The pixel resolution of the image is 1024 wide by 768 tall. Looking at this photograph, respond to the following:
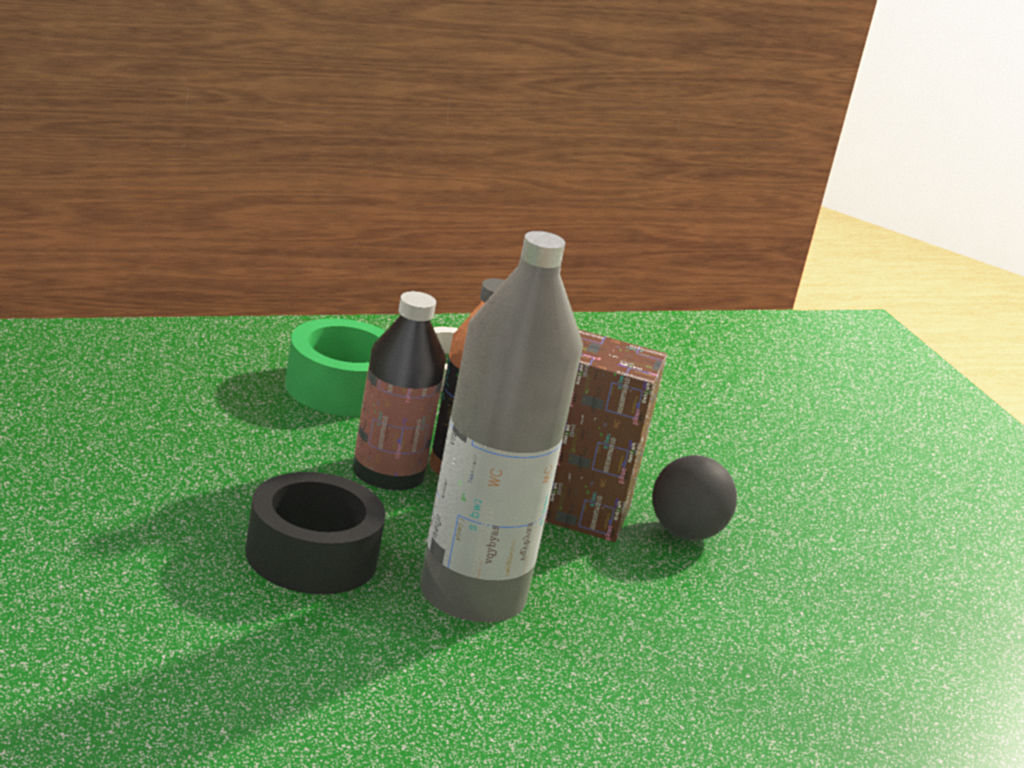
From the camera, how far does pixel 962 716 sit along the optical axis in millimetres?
1472

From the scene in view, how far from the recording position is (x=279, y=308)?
2108mm

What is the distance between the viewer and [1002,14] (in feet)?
15.062

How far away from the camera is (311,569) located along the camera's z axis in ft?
4.754

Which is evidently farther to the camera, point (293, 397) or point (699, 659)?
point (293, 397)

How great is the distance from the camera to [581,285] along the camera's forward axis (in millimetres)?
2253

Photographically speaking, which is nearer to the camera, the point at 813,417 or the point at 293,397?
the point at 293,397

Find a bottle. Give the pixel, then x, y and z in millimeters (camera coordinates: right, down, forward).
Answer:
(503, 441), at (-6, 43, 1394)

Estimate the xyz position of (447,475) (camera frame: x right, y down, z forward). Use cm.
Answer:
(-5.0, 7.1, 143.5)

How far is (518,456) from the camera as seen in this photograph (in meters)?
1.400

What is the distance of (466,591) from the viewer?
4.773ft

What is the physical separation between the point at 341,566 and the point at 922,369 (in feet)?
2.821

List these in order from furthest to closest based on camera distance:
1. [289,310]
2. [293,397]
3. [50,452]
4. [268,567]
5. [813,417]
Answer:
[289,310] > [813,417] > [293,397] > [50,452] > [268,567]

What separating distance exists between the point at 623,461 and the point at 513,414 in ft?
0.723

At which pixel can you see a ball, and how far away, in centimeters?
(694,497), 159.4 centimeters

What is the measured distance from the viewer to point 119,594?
1.413 metres

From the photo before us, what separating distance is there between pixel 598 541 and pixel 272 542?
1.005ft

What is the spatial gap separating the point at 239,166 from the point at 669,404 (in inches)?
21.08

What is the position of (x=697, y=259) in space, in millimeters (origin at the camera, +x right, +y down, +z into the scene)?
(229, -154, 2301)
